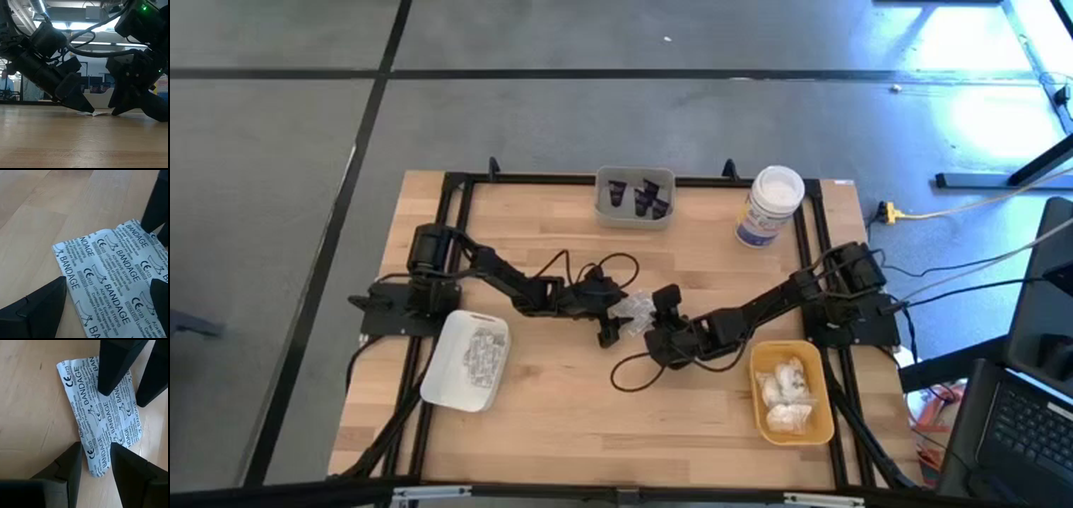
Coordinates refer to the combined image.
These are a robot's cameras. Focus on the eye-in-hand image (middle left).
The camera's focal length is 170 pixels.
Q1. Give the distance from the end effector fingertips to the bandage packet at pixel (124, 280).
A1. 0.017 m

